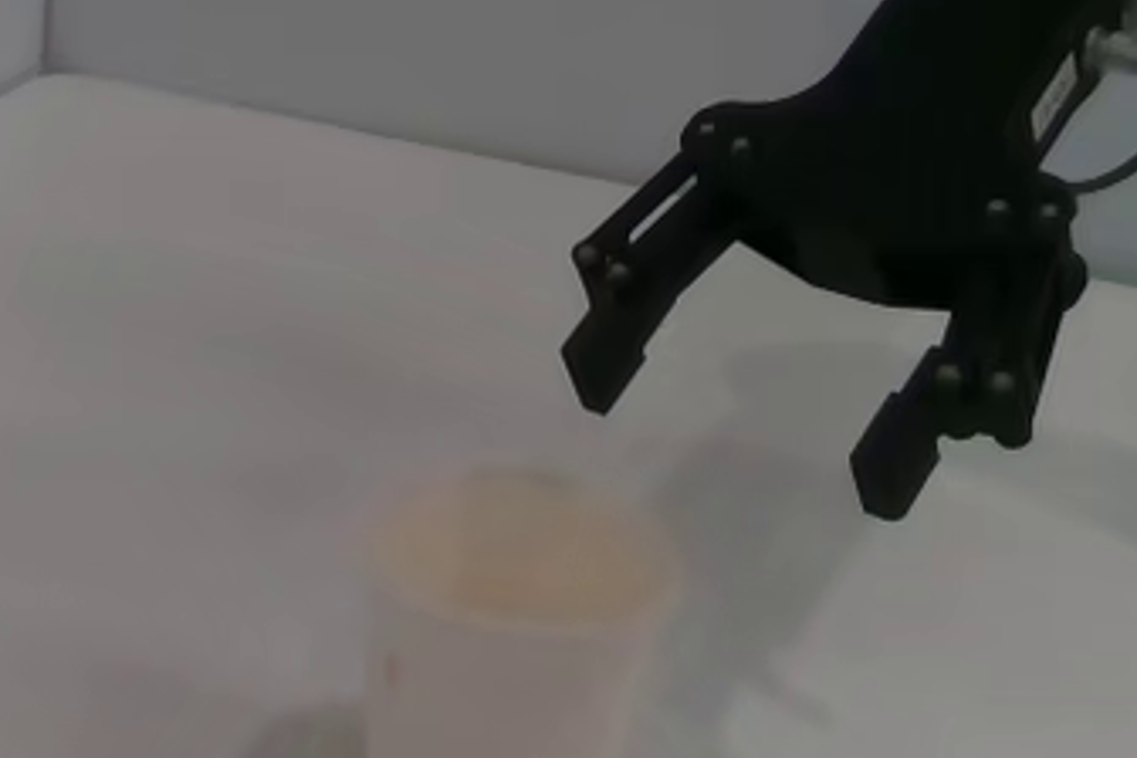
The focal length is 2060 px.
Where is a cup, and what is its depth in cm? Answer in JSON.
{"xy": [512, 739], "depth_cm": 44.1}
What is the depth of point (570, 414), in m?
0.706
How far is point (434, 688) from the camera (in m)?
0.443
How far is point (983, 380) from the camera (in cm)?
43.1
